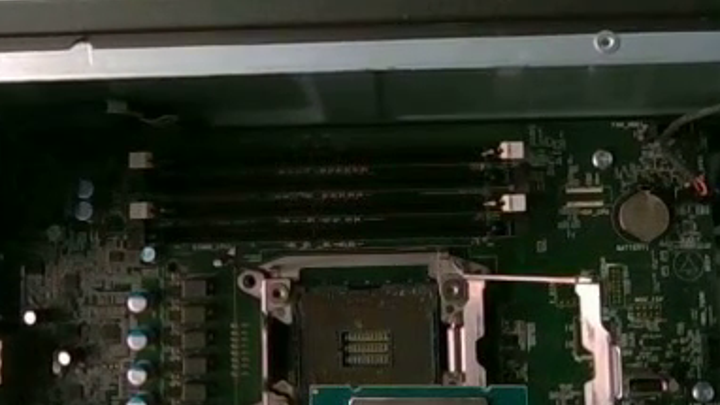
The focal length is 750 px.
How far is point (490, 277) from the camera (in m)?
0.30
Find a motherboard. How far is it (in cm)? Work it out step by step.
Position in the image: (212, 275)
Edge pixels: (20, 340), (715, 337)
Size in the image = √((715 - 20)² + (340 - 337)²) = 695 px
Physical size ≈ 28.2 cm
Distance from the camera = focal length × physical size / size in the image = 750 × 28.2 / 695 = 30.4 cm
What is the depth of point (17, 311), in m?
0.31
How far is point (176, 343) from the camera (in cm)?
30.6
